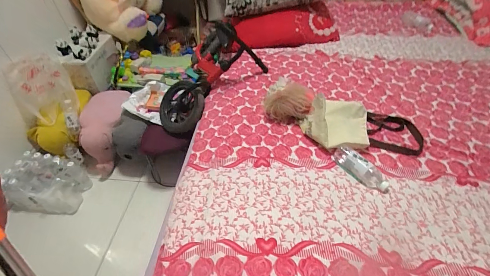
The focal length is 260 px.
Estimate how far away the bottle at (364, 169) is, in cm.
82.6
